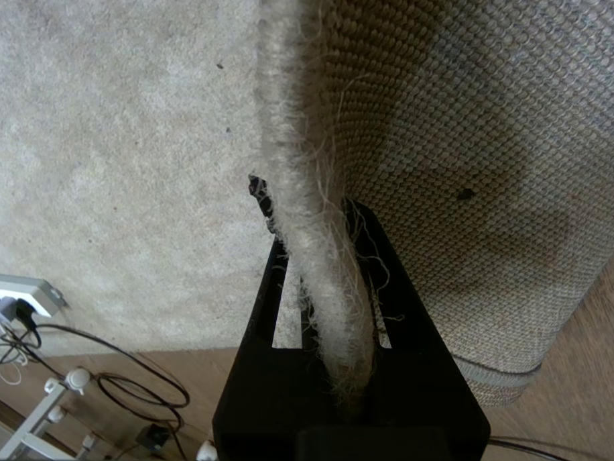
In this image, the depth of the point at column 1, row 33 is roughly 0.339 meters.
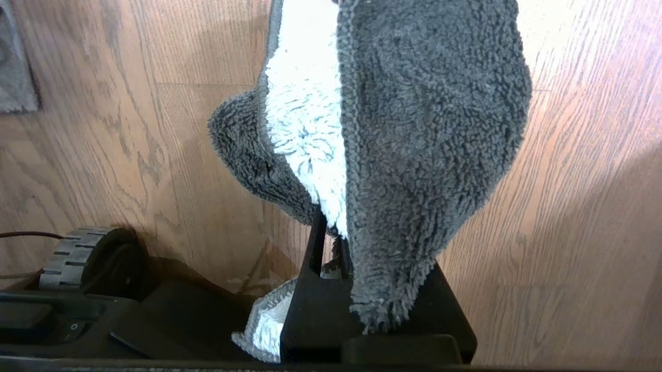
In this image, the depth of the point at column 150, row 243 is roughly 0.521 meters.
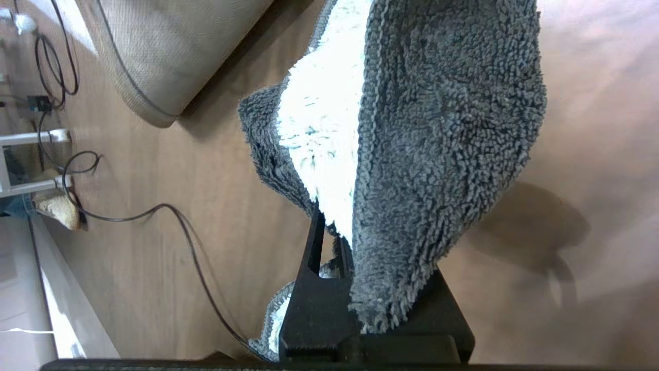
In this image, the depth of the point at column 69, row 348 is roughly 1.608 meters.
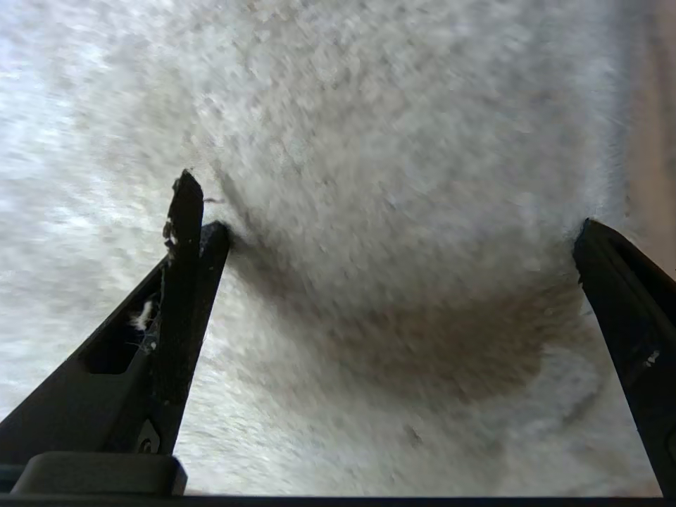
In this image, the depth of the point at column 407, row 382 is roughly 0.146 meters.
